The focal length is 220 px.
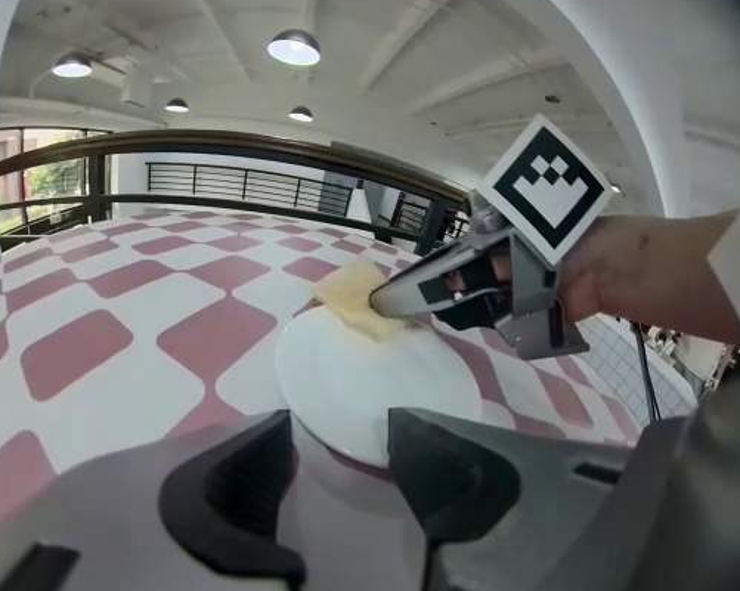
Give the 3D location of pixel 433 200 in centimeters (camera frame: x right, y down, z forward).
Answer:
(25.4, -37.3, 83.5)

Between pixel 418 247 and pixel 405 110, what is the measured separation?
573.3 centimetres

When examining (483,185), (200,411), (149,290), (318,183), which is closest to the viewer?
(200,411)

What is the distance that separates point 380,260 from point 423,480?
391mm

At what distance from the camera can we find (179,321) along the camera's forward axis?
0.136 metres

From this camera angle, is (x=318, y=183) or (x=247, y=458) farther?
(x=318, y=183)

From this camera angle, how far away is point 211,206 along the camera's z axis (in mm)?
617

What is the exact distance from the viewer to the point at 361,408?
126 mm

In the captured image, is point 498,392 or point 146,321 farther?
point 498,392

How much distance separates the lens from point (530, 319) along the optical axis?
0.151 meters

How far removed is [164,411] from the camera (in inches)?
3.10

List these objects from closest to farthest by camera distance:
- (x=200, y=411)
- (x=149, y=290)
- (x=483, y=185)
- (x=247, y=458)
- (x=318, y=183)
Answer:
(x=247, y=458)
(x=200, y=411)
(x=483, y=185)
(x=149, y=290)
(x=318, y=183)

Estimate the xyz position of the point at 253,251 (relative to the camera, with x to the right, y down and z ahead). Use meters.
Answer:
(-0.170, -0.066, 0.296)

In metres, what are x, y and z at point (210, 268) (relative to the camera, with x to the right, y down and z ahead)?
(-0.186, -0.034, 0.221)

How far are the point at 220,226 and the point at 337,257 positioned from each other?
9.59 inches

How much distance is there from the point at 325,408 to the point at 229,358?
2.89 inches

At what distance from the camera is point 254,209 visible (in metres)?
0.676

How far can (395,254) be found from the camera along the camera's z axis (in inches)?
20.34

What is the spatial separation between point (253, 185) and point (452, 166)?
5368 millimetres

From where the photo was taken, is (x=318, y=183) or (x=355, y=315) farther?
(x=318, y=183)

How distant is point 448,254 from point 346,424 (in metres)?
0.139

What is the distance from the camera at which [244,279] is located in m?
0.220

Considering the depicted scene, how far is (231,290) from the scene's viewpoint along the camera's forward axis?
0.195 m
